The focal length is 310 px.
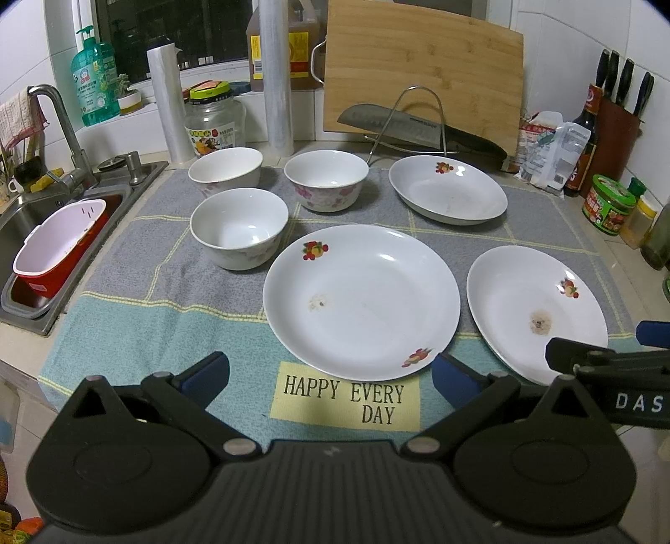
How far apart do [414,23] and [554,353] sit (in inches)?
20.61

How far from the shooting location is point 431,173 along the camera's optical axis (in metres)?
0.468

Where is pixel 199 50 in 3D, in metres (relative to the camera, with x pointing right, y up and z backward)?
(-0.312, 0.542, -0.539)

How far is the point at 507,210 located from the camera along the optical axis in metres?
0.427

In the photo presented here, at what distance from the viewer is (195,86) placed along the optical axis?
50.1 centimetres

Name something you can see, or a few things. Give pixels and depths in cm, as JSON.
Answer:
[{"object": "cleaver", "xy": [418, 126], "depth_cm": 45.4}, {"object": "checked cloth", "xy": [126, 268], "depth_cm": 33.9}, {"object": "bamboo cutting board", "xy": [423, 72], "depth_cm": 41.7}]

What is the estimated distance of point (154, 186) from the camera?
485 mm

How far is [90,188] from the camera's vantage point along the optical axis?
1.699 feet

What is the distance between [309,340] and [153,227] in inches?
11.75

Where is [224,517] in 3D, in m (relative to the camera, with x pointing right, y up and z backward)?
(-0.017, -0.039, -0.038)

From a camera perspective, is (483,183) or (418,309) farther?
(483,183)

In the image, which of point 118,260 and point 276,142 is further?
point 276,142

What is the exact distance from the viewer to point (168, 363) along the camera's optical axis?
255mm

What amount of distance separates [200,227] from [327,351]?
19.5 centimetres

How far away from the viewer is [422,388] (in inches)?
9.59

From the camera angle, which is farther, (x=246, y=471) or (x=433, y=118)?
(x=433, y=118)

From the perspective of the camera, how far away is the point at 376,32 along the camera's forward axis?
1.276 feet

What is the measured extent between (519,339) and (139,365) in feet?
1.223
